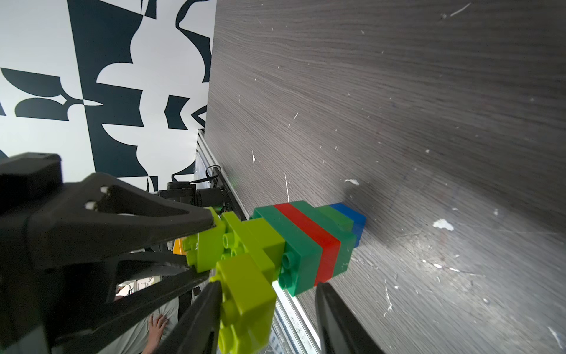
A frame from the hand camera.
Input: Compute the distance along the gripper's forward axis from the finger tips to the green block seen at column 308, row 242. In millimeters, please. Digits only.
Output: 44
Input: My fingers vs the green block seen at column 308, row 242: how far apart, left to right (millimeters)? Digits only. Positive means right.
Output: +24
